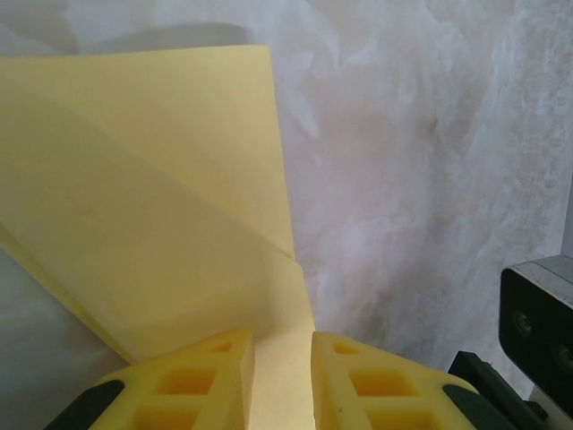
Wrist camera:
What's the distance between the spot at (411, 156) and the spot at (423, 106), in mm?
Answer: 24 mm
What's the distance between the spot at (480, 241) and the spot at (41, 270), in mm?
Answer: 245 mm
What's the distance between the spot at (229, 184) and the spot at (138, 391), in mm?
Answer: 50 mm
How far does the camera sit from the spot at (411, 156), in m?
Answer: 0.156 m
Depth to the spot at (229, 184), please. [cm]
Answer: 9.0 cm
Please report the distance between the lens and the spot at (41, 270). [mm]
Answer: 67 mm
